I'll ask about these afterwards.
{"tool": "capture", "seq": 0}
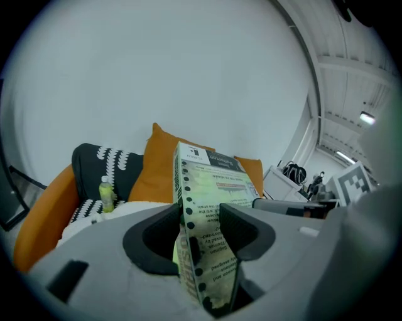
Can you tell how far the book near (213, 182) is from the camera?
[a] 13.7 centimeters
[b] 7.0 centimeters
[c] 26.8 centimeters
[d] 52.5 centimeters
a
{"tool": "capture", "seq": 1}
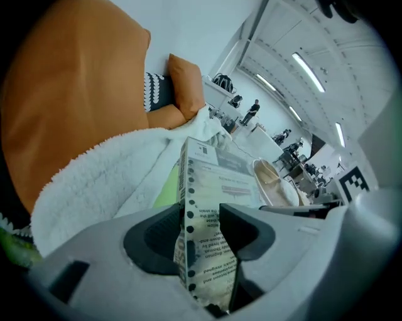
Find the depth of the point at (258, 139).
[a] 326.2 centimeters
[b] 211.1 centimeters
a
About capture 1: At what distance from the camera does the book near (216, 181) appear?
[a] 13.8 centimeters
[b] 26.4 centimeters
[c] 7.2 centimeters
a
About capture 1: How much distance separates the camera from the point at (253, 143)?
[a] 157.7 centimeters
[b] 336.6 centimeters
b
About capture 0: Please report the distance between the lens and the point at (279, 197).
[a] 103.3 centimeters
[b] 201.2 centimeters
a
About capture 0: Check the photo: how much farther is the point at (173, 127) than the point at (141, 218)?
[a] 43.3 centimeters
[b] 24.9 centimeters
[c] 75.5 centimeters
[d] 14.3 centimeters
a
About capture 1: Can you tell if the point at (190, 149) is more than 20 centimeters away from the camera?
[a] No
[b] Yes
a
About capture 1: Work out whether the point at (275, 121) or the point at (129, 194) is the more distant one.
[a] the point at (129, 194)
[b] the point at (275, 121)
b
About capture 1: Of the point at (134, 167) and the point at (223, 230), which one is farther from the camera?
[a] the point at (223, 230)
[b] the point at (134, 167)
b
